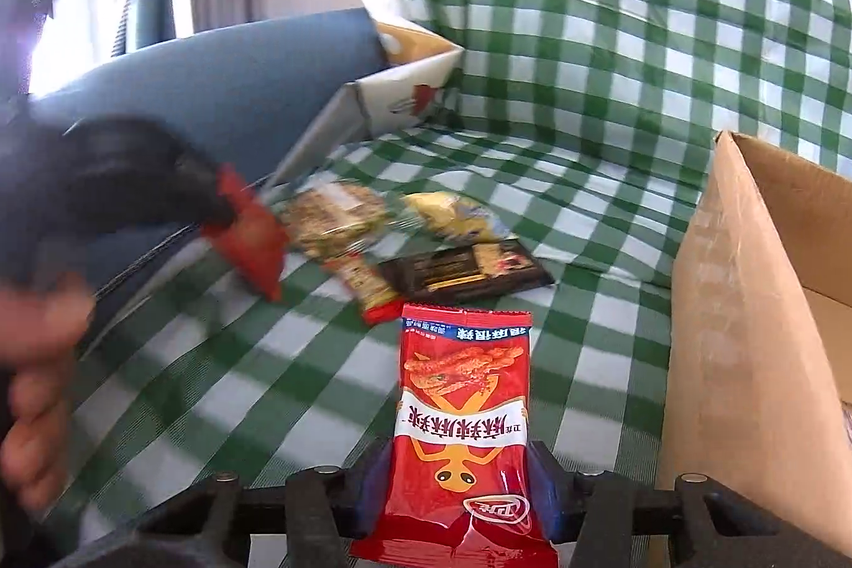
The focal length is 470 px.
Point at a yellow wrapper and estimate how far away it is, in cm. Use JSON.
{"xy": [448, 215], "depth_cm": 32.7}
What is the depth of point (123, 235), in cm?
24.3
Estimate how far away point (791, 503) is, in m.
0.085
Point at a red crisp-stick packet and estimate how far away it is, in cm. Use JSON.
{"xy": [460, 432], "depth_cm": 13.9}
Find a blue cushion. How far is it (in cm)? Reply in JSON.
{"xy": [215, 86], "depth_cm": 28.5}
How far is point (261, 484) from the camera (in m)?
0.198
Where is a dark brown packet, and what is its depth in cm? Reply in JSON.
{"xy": [470, 271], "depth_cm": 30.8}
